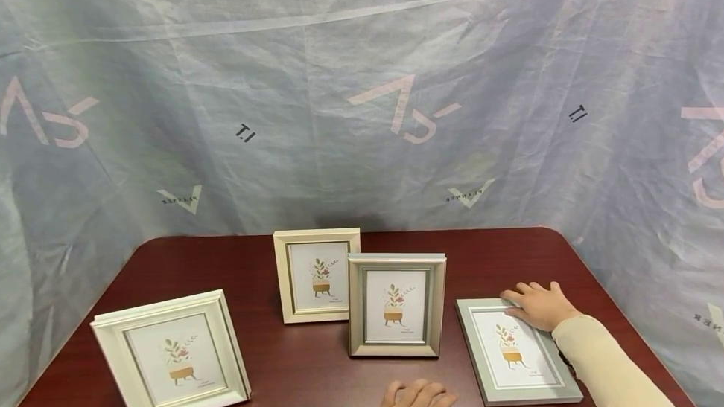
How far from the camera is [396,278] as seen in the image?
555 millimetres

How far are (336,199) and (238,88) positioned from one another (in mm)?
302

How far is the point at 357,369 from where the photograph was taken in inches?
23.01

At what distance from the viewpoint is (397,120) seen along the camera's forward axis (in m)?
0.607

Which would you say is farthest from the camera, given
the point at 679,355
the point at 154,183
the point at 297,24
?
the point at 154,183

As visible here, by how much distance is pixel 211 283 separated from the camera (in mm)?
756

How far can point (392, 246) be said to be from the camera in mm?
845

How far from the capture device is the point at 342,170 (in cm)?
69.2

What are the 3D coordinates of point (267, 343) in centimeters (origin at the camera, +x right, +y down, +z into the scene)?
(-16.5, 27.2, 63.7)

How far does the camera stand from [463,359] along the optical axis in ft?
1.925

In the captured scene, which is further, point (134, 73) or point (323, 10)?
point (134, 73)

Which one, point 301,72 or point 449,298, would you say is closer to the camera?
point 301,72

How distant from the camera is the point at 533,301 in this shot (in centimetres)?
58.9

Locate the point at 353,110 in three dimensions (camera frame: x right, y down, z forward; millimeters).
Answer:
(-14, -176, 593)

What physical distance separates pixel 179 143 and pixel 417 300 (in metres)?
0.536

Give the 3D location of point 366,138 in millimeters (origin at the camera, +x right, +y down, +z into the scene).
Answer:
(9, -132, 635)

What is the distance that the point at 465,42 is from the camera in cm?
51.9

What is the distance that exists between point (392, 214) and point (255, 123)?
367mm

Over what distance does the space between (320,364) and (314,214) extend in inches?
13.18

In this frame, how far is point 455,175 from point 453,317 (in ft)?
1.042

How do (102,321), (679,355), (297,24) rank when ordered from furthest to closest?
(679,355)
(297,24)
(102,321)

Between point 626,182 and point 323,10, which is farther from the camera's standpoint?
point 626,182

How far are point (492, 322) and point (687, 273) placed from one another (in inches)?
12.12
